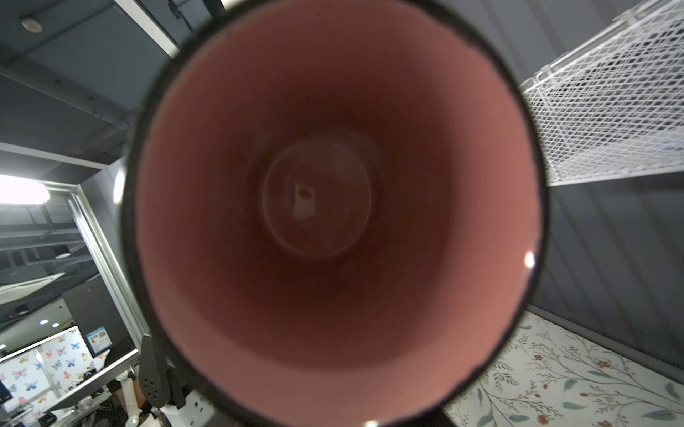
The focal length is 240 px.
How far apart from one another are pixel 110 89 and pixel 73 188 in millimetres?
1819

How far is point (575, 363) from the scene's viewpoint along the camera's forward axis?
0.432 metres

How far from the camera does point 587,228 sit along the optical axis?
1.313ft

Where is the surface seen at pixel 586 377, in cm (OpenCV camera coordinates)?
(43.2, 26.6, 40.6)

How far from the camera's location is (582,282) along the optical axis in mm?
461

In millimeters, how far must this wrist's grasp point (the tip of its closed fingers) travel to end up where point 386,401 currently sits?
45

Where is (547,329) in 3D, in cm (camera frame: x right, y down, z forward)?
(47.3, 24.4, 52.3)

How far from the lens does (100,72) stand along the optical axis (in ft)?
6.057

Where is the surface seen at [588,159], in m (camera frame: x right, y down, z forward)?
(0.247, -0.045, 0.229)

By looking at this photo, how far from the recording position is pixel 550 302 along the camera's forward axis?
57.1cm

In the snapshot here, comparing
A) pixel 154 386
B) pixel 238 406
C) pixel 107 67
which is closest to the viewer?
pixel 238 406

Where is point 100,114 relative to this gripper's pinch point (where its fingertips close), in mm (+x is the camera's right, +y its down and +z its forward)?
(-1901, -780, 1876)

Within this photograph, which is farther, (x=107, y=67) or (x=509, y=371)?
(x=107, y=67)

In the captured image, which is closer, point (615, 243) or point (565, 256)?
point (615, 243)

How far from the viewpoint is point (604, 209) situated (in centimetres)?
36.3

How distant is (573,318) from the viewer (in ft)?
1.715

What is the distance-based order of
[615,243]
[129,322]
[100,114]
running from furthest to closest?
[100,114]
[129,322]
[615,243]

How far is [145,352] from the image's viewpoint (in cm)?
34.0

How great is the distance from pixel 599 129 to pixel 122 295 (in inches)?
40.47

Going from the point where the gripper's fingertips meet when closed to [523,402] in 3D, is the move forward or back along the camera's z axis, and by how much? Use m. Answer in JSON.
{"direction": "forward", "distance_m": 0.329}

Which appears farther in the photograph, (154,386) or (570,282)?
(570,282)

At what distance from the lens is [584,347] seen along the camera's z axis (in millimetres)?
448

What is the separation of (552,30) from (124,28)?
2479mm

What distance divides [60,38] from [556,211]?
2.777m

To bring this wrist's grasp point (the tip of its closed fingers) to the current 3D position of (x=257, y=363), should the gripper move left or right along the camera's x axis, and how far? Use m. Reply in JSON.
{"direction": "left", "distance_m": 0.018}

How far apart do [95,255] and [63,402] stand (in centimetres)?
46.4

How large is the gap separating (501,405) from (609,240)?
0.321m
